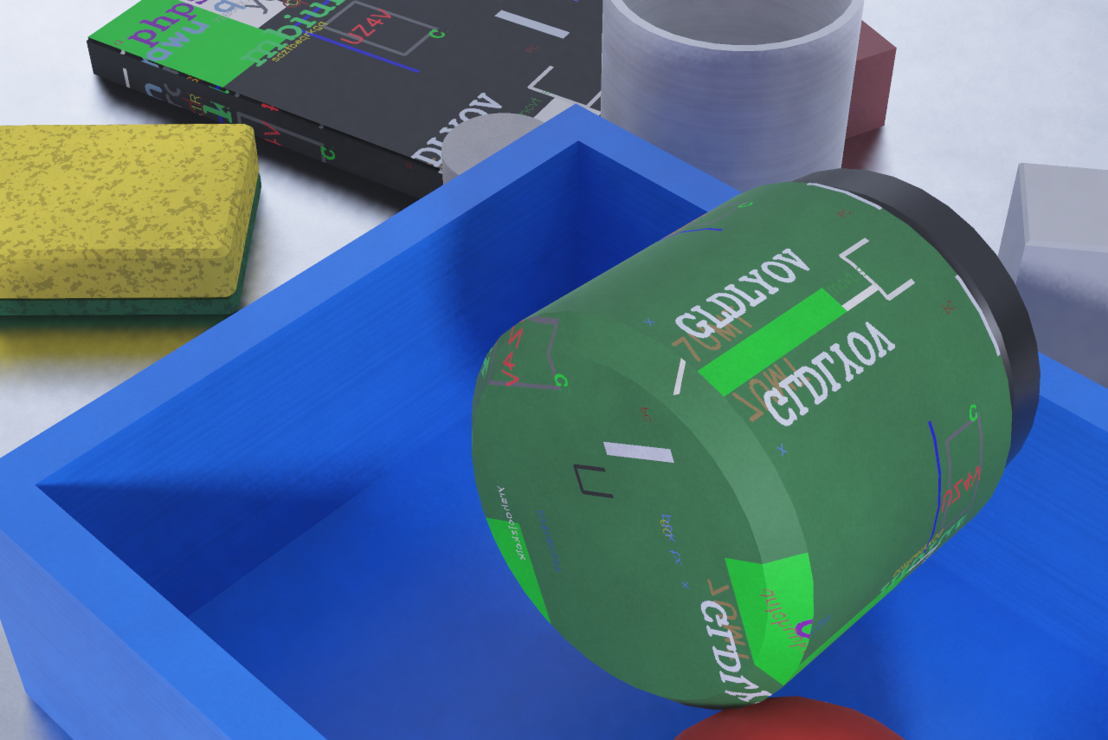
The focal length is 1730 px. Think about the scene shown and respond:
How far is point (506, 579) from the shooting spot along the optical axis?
452mm

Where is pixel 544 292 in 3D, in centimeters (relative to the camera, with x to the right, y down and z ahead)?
(-0.3, -2.2, 49.6)

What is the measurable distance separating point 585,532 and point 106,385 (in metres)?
0.215

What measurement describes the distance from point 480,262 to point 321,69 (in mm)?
170

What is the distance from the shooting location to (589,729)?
418 mm

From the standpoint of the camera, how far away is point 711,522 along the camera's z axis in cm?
31.9

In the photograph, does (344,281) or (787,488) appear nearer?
(787,488)

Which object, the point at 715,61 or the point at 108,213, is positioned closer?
the point at 715,61

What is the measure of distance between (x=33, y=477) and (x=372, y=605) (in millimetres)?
101

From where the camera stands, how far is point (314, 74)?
0.601m

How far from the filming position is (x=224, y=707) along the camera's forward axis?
13.22 inches

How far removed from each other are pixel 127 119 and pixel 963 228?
1.124 ft

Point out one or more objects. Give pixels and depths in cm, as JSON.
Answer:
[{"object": "book", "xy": [359, 70], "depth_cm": 60.3}]

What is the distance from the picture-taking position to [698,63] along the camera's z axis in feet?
1.580

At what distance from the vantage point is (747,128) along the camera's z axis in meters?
0.494

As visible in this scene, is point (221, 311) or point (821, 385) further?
point (221, 311)

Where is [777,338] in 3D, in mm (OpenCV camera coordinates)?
(42, -6, 325)

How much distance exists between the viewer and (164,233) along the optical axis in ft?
1.710
